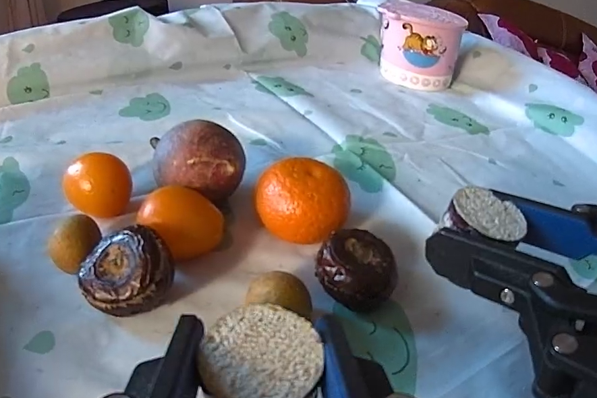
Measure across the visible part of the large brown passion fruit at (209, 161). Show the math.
Physical size ≈ 4.8 cm
Edges: (153, 146), (244, 171)
Apparent size = √((244 − 153)² + (171 − 146)²) = 94 px
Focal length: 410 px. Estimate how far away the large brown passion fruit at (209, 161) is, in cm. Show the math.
Distance from the camera = focal length × physical size / apparent size = 410 × 4.8 / 94 = 20.9 cm
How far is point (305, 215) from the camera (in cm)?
18.5
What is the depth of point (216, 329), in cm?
10.8
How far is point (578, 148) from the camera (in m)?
0.30
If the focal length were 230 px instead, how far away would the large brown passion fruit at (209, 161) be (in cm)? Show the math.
Distance from the camera = focal length × physical size / apparent size = 230 × 4.8 / 94 = 11.7 cm
